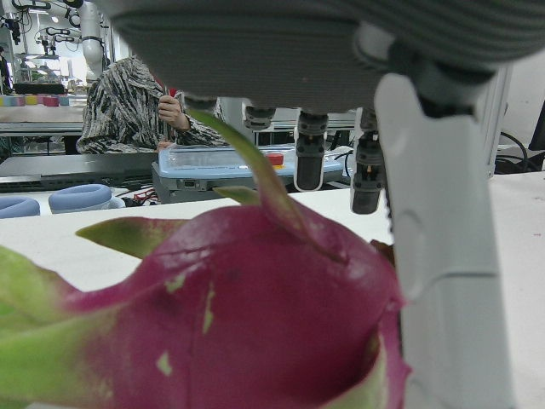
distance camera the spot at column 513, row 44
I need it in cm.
~6.4cm.
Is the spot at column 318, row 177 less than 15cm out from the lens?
No.
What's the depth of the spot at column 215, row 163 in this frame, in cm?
~65.1cm.
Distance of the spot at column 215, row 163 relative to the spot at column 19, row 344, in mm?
~550mm.
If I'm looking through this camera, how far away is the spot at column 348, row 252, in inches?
~5.1in.
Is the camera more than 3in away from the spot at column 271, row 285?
Yes.
